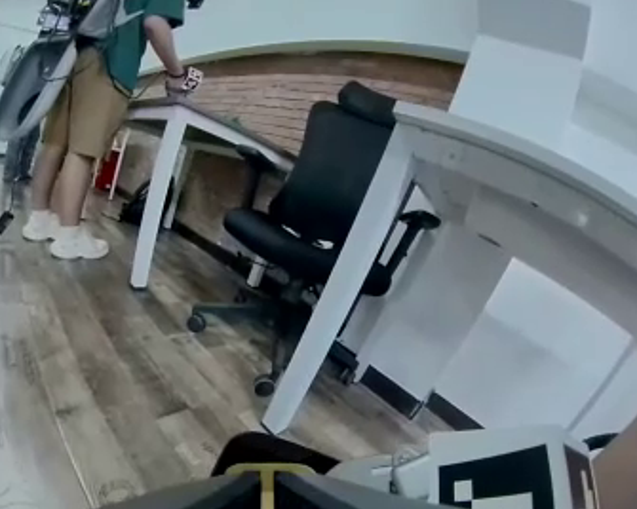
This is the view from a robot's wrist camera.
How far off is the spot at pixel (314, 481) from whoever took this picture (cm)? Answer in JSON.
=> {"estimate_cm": 8.0}
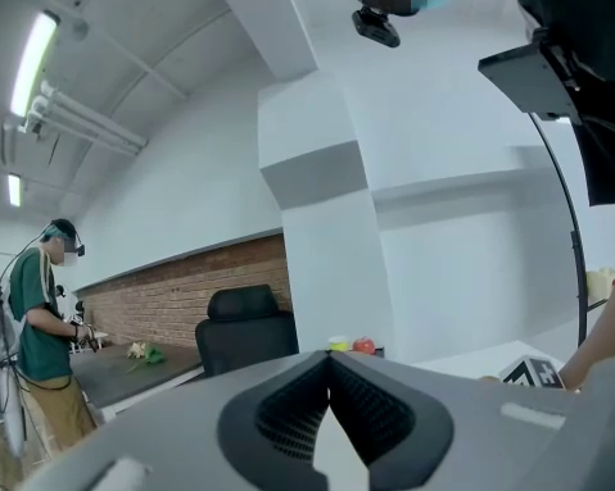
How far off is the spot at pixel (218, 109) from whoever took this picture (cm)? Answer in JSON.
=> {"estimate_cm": 132.5}
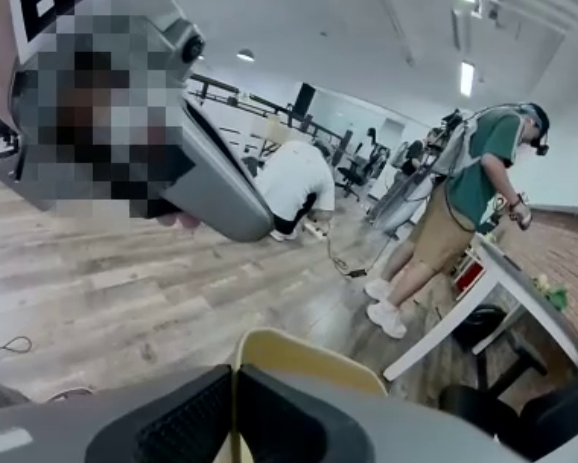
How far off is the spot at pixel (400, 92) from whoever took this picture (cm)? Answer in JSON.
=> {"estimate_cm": 466.1}
